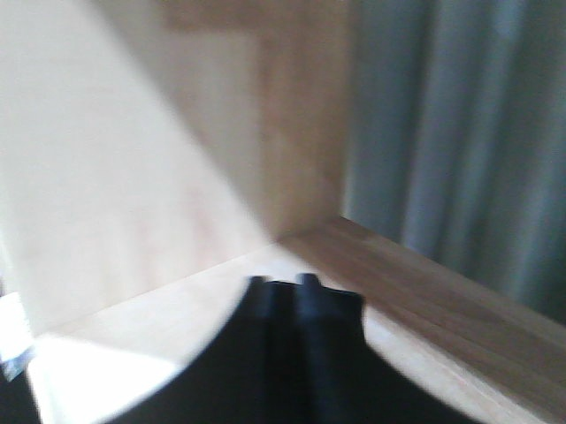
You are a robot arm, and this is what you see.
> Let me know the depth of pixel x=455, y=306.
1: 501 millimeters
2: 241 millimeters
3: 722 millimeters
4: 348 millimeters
4
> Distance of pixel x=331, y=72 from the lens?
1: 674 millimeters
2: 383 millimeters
2
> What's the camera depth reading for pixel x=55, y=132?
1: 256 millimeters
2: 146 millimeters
1
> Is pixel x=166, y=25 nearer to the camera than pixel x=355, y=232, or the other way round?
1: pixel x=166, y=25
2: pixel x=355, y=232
1
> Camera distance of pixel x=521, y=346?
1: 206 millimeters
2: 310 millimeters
2
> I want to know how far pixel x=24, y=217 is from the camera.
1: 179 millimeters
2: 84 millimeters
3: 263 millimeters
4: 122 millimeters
3
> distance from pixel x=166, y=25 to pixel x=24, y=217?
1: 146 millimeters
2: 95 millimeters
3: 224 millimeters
1
